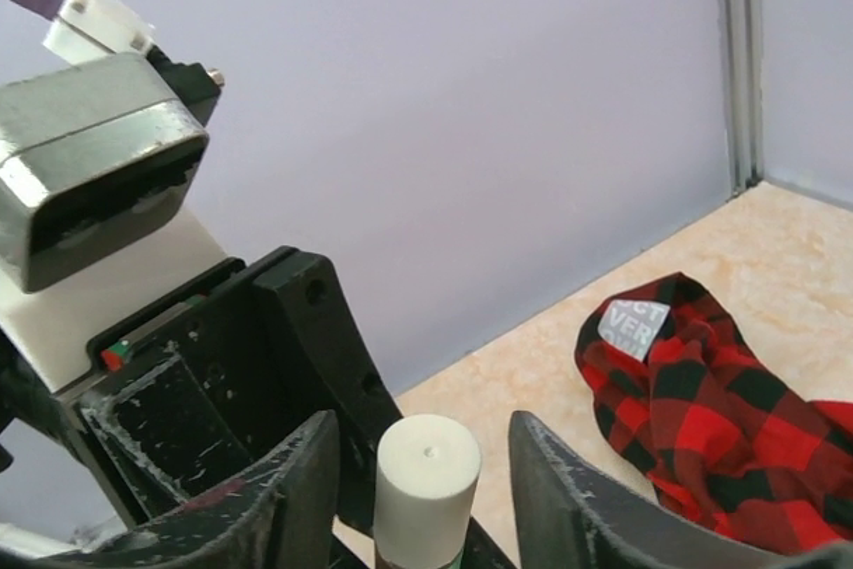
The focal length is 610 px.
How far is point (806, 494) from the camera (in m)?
0.368
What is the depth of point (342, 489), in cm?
19.2
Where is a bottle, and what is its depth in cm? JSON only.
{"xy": [426, 454], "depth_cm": 13.2}
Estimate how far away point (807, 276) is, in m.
0.619
